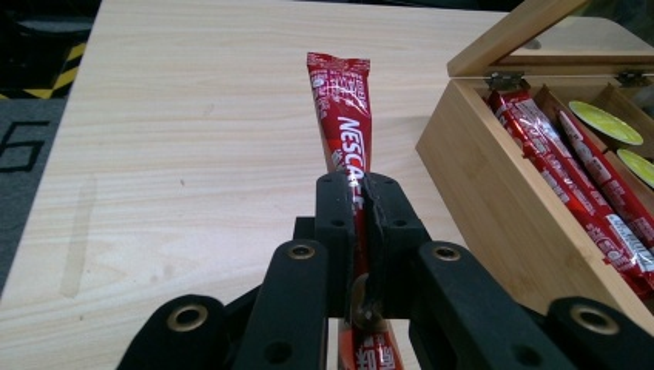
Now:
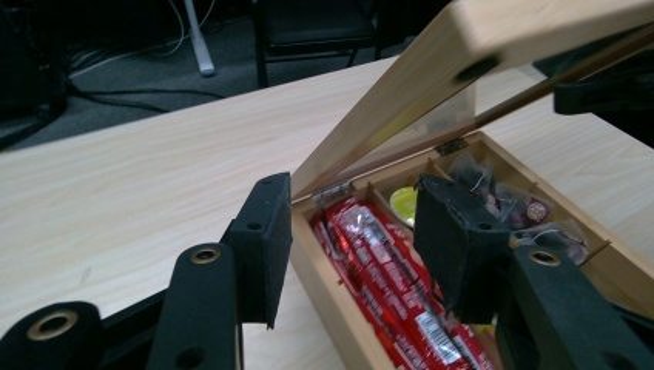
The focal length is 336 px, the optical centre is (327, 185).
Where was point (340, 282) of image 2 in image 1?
[524, 156]
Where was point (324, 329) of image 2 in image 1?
[455, 226]
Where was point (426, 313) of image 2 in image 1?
[617, 216]
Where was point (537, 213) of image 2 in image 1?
out of view
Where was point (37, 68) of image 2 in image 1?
out of view
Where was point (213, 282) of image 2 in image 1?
on the gripper
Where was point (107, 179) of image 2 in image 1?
[232, 37]
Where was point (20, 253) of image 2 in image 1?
[146, 75]
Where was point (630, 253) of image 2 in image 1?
out of view
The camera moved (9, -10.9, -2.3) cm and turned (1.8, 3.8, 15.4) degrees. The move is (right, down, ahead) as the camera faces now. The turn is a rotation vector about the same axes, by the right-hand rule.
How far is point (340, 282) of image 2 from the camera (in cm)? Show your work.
In image 1: (524, 156)
Lens distortion: small
Without the rotation = (524, 156) rotated by (-1.8, -3.8, -15.4) degrees = (482, 121)
Parallax in y = 121 - 282 = -161 px
Pixels from centre = 121 - 185 = -64 px
Depth = (focal length × move down - pixels from centre × move ahead) / parallax = (336 × (-10.9) - (-64) × (-2.3)) / (-161) = (-3662.4 - 147.2) / (-161) = -3809.6 / (-161) = 23.7 cm
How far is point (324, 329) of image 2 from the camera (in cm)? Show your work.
In image 1: (455, 226)
Lens distortion: small
Without the rotation = (455, 226) rotated by (-1.8, -3.8, -15.4) degrees = (438, 204)
Parallax in y = 204 - 329 = -125 px
Pixels from centre = 204 - 185 = 19 px
Depth = (focal length × move down - pixels from centre × move ahead) / parallax = (336 × (-10.9) - 19 × (-2.3)) / (-125) = (-3662.4 - (-43.7)) / (-125) = -3618.7 / (-125) = 28.9 cm
